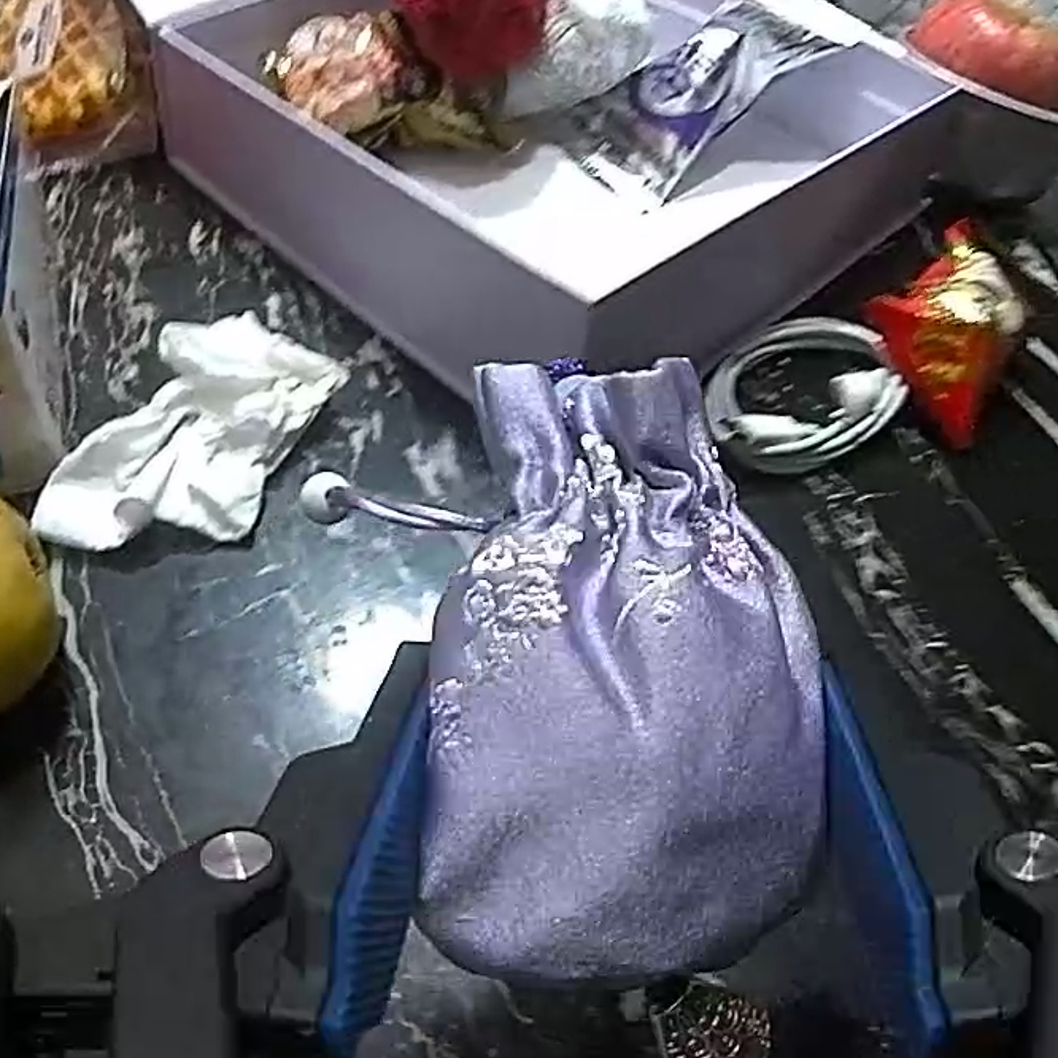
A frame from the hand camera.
**the lilac pouch at pixel [621, 814], width**
1.7 in

**Which one is closer to the lens, the white tissue at pixel [189, 463] or the lilac pouch at pixel [621, 814], in this image?**
The lilac pouch

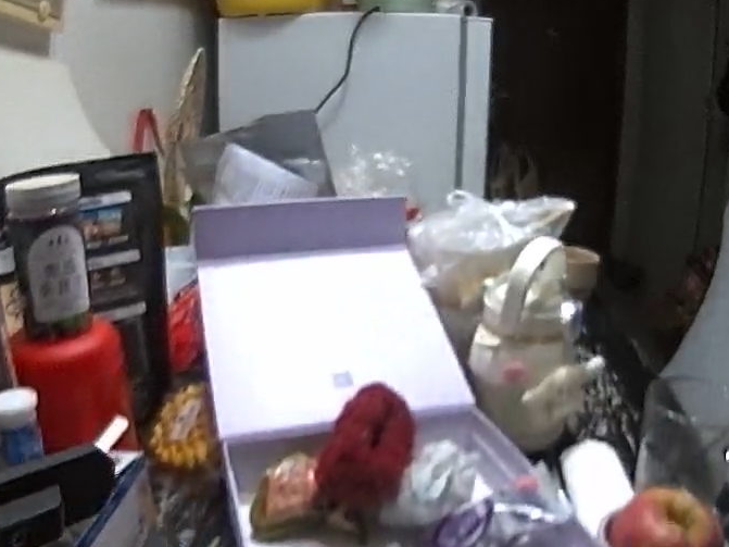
**the red fuzzy scrunchie at pixel [371, 444], width**
2.4 in

**Which one is closer to the lens, the red fuzzy scrunchie at pixel [371, 444] or the apple at pixel [661, 518], in this image?**
The apple

